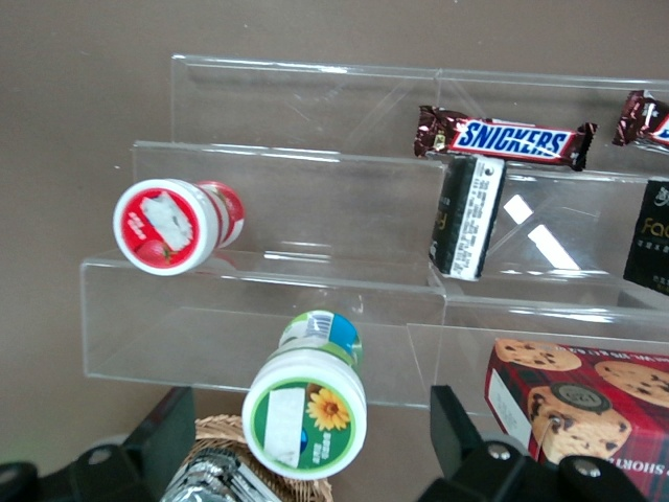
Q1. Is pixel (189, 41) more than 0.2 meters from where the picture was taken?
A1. Yes.

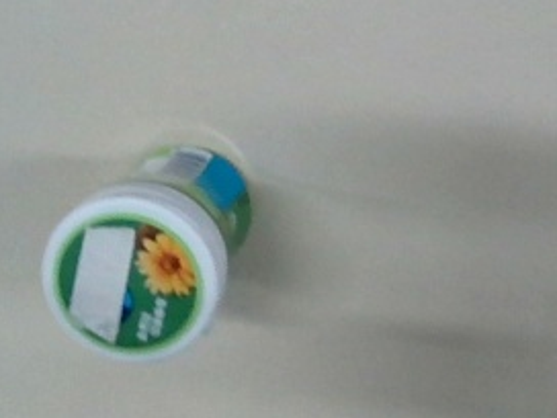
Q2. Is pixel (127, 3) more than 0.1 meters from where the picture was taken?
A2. Yes.

